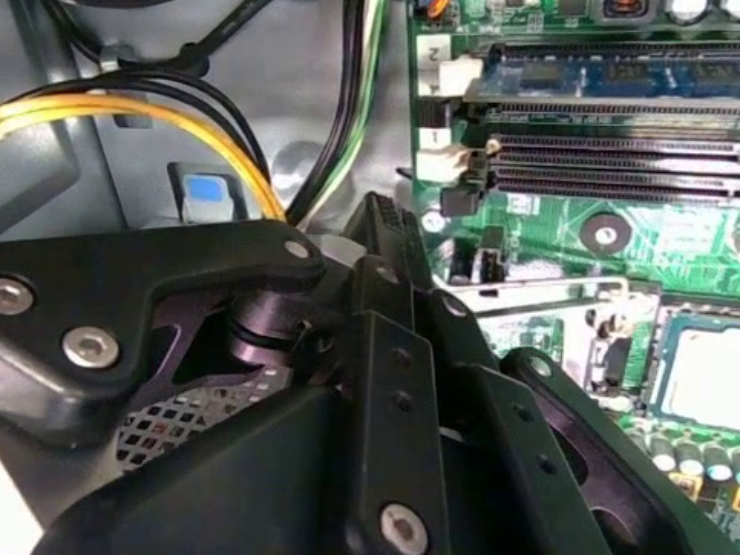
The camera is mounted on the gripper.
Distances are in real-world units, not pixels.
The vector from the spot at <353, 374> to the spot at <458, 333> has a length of 38 mm.
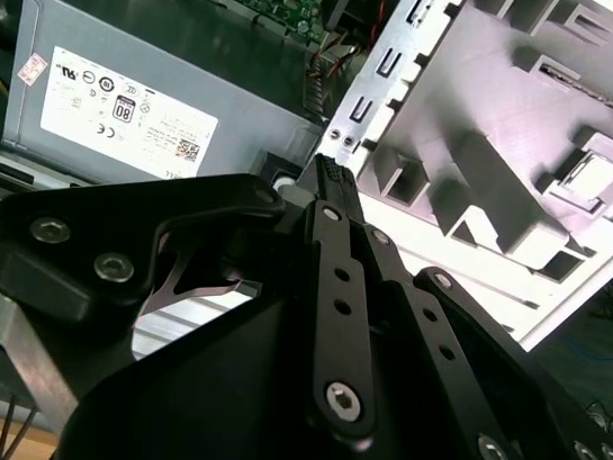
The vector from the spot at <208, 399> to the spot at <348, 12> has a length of 165 mm.
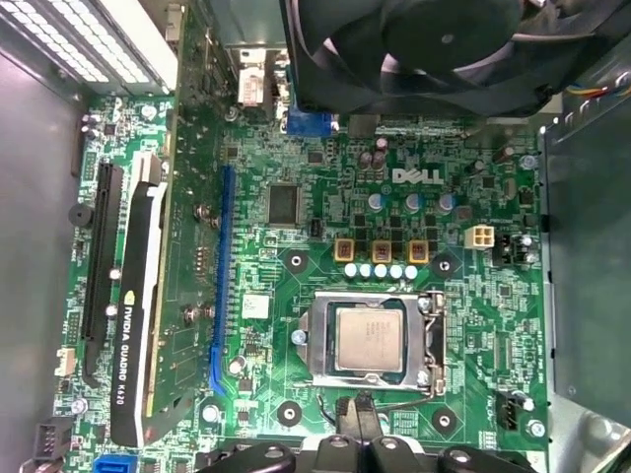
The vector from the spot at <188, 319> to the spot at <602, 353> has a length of 172 mm.
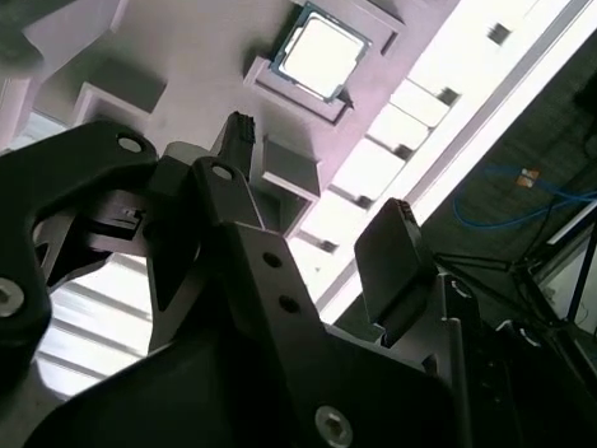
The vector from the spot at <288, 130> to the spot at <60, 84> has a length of 125 mm.
